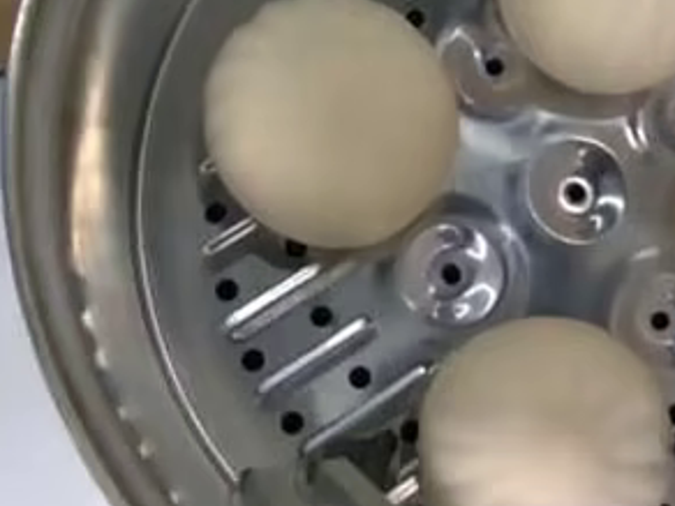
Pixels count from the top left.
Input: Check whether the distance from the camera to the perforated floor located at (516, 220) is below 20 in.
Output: yep
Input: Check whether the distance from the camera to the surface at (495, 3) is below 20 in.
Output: yep
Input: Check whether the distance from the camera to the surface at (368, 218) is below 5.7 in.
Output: nope
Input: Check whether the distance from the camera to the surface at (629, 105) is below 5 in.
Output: nope
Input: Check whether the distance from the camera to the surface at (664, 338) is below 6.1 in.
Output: nope
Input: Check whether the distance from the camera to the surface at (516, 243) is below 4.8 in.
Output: nope
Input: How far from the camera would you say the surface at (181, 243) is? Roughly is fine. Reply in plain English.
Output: The depth of the surface at (181, 243) is 10 in.
